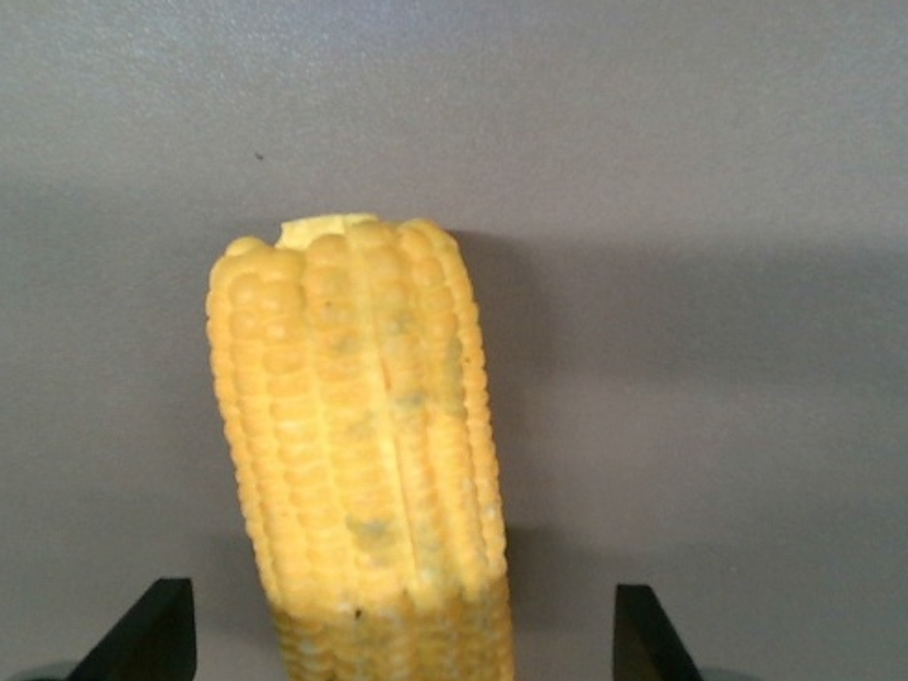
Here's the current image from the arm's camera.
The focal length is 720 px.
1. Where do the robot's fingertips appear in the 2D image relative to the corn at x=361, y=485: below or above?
In the 2D image, the robot's fingertips are below the corn at x=361, y=485.
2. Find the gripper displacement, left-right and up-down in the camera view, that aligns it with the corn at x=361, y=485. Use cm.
About 0.6 cm to the left and 4.0 cm up.
